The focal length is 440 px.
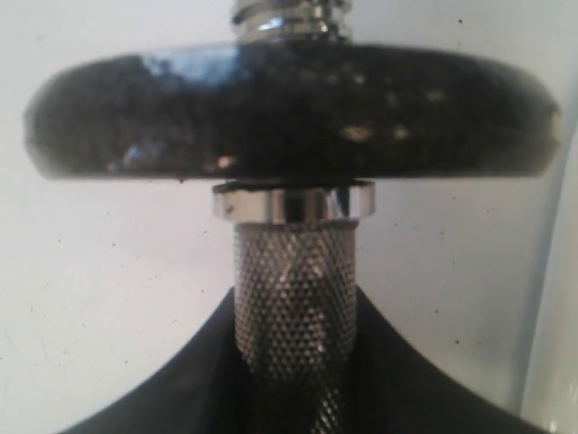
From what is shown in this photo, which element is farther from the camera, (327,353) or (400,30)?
(400,30)

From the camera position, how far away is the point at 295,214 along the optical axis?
0.228 feet

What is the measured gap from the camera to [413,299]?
0.151 metres

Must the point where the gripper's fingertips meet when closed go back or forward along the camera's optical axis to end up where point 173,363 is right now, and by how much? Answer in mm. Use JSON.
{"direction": "back", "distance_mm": 41}

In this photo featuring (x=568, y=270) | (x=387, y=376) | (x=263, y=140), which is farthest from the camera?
(x=568, y=270)

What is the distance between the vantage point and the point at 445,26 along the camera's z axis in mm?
155

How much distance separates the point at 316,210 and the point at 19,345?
0.170 metres

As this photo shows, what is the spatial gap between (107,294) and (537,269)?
15.4 cm

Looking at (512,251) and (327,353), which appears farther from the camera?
(512,251)

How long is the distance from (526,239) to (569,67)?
5.7cm

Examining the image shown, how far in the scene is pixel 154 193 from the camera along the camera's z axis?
6.92 inches

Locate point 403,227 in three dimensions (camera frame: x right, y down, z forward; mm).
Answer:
(40, 11, 155)

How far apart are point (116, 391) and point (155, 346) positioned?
22 millimetres

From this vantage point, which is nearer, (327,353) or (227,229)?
(327,353)

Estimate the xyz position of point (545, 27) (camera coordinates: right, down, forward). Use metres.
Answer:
(0.085, -0.056, 0.148)

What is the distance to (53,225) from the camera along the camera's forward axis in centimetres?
18.6

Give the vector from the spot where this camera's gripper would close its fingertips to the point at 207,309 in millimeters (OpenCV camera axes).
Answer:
(-31, 10, 45)

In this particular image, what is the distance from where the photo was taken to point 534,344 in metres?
0.143

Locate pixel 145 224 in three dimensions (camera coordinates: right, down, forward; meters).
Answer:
(-0.056, 0.011, 0.175)

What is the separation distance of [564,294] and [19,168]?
21.4 centimetres

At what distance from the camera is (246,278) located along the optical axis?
0.256 ft

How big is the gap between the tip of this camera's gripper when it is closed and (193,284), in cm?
6.0

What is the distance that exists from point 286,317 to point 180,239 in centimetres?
10.4

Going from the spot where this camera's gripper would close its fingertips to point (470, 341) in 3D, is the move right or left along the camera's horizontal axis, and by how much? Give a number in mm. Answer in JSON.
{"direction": "right", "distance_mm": 58}

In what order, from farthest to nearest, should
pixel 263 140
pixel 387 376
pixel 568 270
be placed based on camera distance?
pixel 568 270 > pixel 387 376 > pixel 263 140

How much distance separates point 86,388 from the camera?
0.568ft

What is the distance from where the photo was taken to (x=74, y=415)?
173 millimetres
